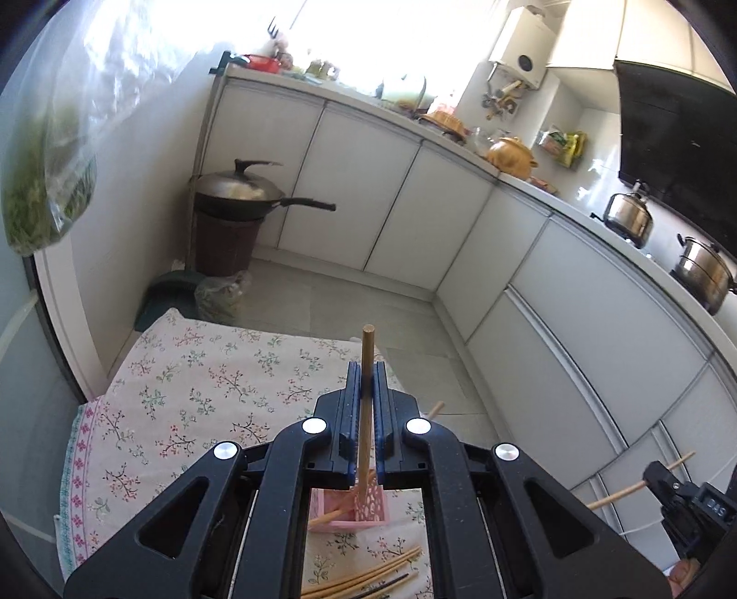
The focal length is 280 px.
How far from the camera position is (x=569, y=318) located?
697mm

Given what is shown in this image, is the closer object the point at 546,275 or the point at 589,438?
the point at 589,438

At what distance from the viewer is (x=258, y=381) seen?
0.427m

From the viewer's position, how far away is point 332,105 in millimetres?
850

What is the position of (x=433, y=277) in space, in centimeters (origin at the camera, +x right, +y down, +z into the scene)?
(32.6, -11.8, 139.4)

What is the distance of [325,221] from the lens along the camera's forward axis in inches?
44.52

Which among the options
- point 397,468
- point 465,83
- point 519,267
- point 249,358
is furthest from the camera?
point 465,83

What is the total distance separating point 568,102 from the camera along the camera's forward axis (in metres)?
1.054

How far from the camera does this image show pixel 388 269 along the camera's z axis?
4.353ft

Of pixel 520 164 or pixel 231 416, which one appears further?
pixel 520 164

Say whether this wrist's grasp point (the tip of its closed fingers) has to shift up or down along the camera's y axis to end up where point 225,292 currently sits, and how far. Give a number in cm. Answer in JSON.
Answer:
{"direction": "up", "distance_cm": 6.0}

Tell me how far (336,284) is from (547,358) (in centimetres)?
93.3

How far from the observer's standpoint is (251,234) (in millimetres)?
873

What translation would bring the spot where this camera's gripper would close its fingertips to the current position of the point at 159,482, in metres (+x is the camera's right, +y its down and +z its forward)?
(-0.264, 0.194, 0.098)

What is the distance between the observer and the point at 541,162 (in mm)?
1288

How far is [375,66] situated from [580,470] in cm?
197.9

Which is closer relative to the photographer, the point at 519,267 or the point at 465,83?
the point at 519,267

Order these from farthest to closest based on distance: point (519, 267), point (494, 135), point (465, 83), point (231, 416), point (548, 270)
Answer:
point (494, 135)
point (465, 83)
point (519, 267)
point (548, 270)
point (231, 416)

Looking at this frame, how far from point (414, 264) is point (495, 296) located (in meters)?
0.438

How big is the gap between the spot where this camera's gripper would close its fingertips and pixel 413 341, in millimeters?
1078

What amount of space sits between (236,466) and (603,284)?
88.6cm

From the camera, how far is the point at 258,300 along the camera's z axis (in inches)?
39.32

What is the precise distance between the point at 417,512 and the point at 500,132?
1.880 meters

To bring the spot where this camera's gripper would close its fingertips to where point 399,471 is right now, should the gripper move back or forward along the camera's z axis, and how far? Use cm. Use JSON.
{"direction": "back", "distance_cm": 6.3}

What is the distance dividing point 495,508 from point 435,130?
1.388m

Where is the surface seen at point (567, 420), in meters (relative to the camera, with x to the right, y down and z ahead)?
(0.569, 0.342, 0.611)

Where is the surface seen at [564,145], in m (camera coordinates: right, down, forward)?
(1.090, -0.866, 1.125)
